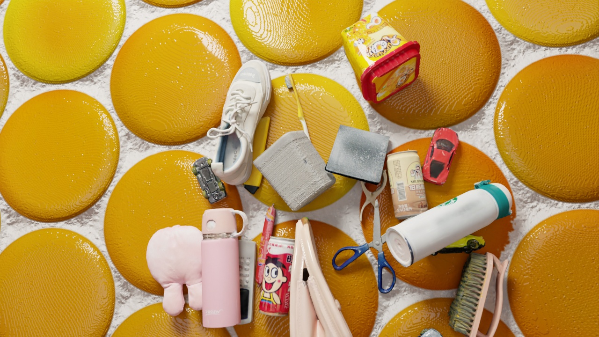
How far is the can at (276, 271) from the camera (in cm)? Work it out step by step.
Edges: (282, 237), (273, 315)
Physical size across the view: about 14.0 cm
Apparent size = sqrt((282 - 273)^2 + (315 - 237)^2) = 79 px
Focal length: about 430 px
Distance = focal length * physical size / apparent size = 430 * 14.0 / 79 = 76.2 cm
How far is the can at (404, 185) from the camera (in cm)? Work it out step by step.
Edges: (400, 151), (411, 216)
Physical size across the view: about 11.7 cm
Apparent size = sqrt((411 - 400)^2 + (216 - 151)^2) = 66 px
Distance = focal length * physical size / apparent size = 430 * 11.7 / 66 = 76.2 cm
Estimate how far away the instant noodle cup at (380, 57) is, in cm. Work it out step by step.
Edges: (361, 19), (402, 88)
Physical size across the view: about 14.6 cm
Apparent size = sqrt((402 - 361)^2 + (88 - 19)^2) = 80 px
Distance = focal length * physical size / apparent size = 430 * 14.6 / 80 = 78.5 cm
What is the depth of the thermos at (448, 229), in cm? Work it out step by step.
Edges: (389, 251), (509, 190)
Physical size across the view: about 22.3 cm
Apparent size = sqrt((509 - 389)^2 + (251 - 190)^2) = 135 px
Distance = focal length * physical size / apparent size = 430 * 22.3 / 135 = 71.0 cm
